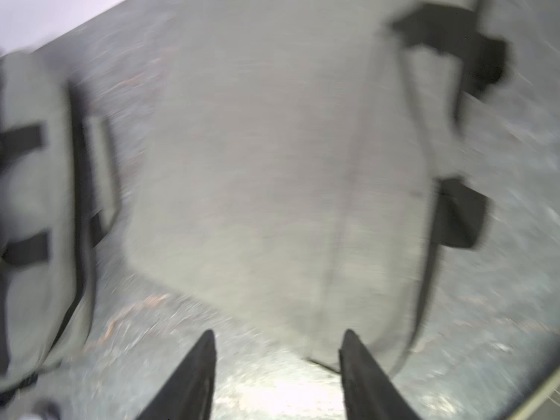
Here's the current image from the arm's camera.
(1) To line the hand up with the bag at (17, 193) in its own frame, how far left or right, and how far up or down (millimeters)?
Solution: left: 331 and down: 41
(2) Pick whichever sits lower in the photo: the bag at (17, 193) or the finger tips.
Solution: The finger tips.
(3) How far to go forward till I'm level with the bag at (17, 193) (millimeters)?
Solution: 230
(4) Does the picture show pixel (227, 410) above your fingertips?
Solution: No.
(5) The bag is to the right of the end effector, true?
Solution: No.
